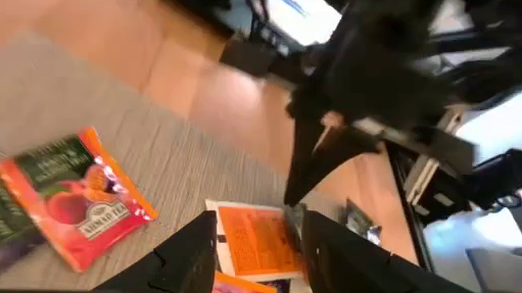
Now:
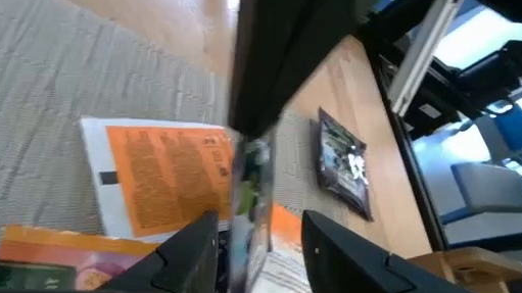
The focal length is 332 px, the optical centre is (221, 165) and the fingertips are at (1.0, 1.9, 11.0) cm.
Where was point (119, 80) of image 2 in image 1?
[223, 176]
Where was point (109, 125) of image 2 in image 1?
[220, 205]
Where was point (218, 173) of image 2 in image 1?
[280, 241]
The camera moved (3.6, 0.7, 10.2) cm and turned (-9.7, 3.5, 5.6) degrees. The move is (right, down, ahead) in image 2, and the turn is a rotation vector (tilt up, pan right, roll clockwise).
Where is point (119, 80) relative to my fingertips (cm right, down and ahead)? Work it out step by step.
Match in image 1: (223, 176)
Lens distortion: small
Without the rotation = (223, 176) rotated by (9.7, -3.5, -5.6) degrees = (201, 120)
Shift in x = 201 - 119 = 82 px
Pixels from centre = 201 - 221 = -20 px
Depth = (focal length * move right - pixels from centre * move ahead) / shift = (332 * 3.6 - (-20) * 10.2) / 82 = (1195.2 - (-204)) / 82 = 1399.2 / 82 = 17.1 cm
Right of the camera = (x - centre x) * depth / focal length = (119 - 221) * 17.1 / 332 = -5.3 cm
Down from the camera = (y - centre y) * depth / focal length = (80 - 165) * 17.1 / 332 = -4.4 cm
Offset = (right, down, depth) - fingertips = (-5.3, -4.4, 17.1) - (1.0, 1.9, 11.0) = (-6.3, -6.3, 6.1) cm
Between the fingers? no
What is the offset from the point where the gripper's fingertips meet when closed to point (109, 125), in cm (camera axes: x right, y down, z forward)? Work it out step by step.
Match in image 1: (220, 205)
Lens distortion: small
Without the rotation = (220, 205) rotated by (9.7, -3.5, -5.6) degrees = (201, 150)
Shift in x = 201 - 109 = 92 px
Pixels from centre = 201 - 221 = -20 px
Depth = (focal length * move right - pixels from centre * move ahead) / shift = (332 * 3.6 - (-20) * 10.2) / 92 = (1195.2 - (-204)) / 92 = 1399.2 / 92 = 15.2 cm
Right of the camera = (x - centre x) * depth / focal length = (109 - 221) * 15.2 / 332 = -5.1 cm
Down from the camera = (y - centre y) * depth / focal length = (125 - 165) * 15.2 / 332 = -1.8 cm
Offset = (right, down, depth) - fingertips = (-5.1, -1.8, 15.2) - (1.0, 1.9, 11.0) = (-6.1, -3.7, 4.2) cm
Between the fingers? no
